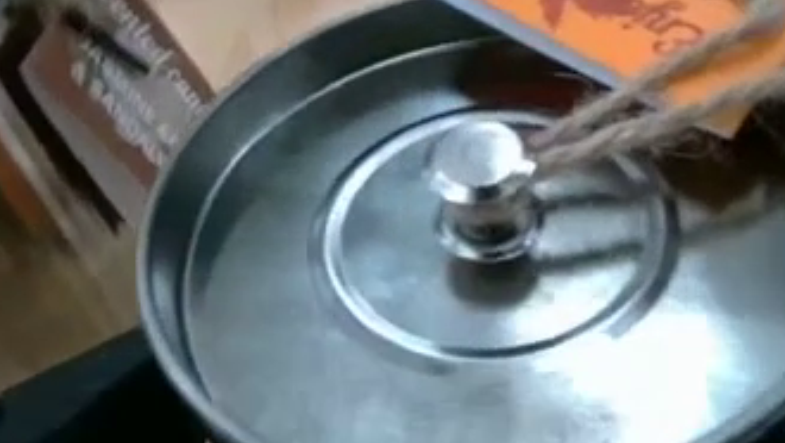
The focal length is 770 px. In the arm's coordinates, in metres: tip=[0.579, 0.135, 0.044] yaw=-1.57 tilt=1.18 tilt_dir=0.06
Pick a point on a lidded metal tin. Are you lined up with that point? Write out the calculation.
Lidded metal tin: at (488, 306)
Spot straight below the gripper: (511, 336)
Gap right in the image ~ -0.002 m
Gap up in the image ~ -0.013 m, after correcting for the viewing angle (in raw pixels, the point is above the landing spot)
Image right, in the arm's axes = (cos(yaw), sin(yaw)) = (cos(-1.57), sin(-1.57)) = (0.001, -1.000)
Image up, in the arm's axes = (-sin(yaw), cos(yaw)) = (1.000, 0.001)
Move = gap right * image right + gap up * image up = -0.002 * (0.001, -1.000) + (-0.013) * (1.000, 0.001) = (-0.013, 0.002) m
New position = tip + move = (0.579, 0.135) + (-0.013, 0.002) = (0.566, 0.137) m
Length of the move = sqrt((-0.013)**2 + 0.002**2) = 0.013 m
Lined up (within 0.02 m)? 0.013 < 0.02, so yes
